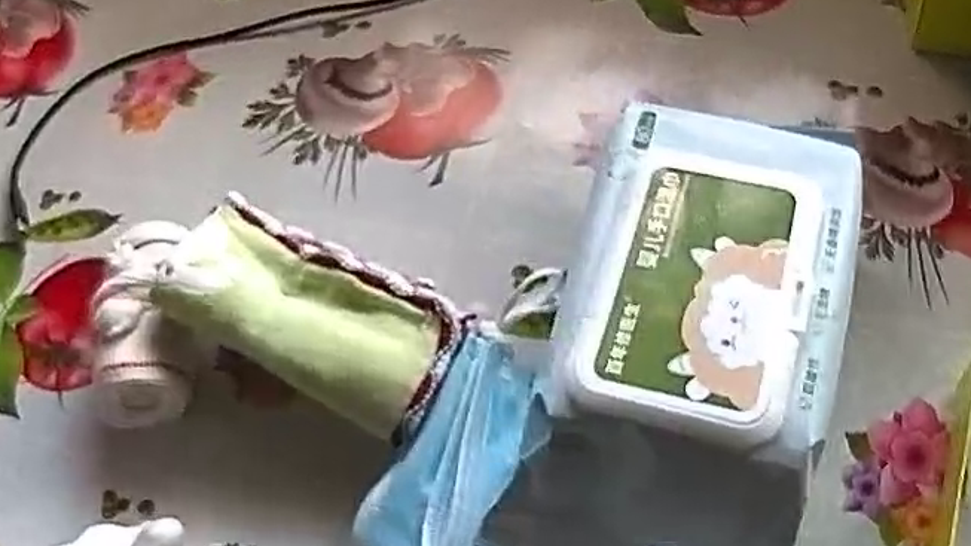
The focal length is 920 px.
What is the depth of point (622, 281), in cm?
27.2
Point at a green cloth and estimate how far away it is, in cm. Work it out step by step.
Location: (313, 323)
Edge pixels: (267, 370), (326, 265)
Span in the image = √((326 - 267)² + (370 - 265)²) = 120 px
True span ≈ 4.4 cm
Distance = focal length · true span / span in the image = 920 · 4.4 / 120 = 33.7 cm
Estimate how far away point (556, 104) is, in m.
0.39
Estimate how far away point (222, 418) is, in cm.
35.5
